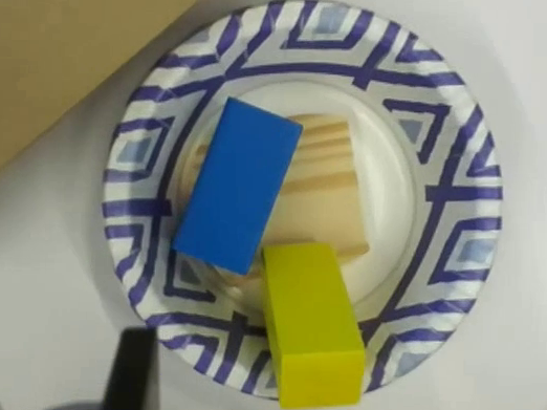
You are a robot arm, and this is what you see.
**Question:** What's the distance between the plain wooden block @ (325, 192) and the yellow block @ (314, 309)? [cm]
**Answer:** approx 5.8 cm

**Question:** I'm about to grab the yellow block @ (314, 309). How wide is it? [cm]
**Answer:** Somewhere near 3.1 cm.

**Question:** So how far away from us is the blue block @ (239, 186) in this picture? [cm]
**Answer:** It's about 28.0 cm away.

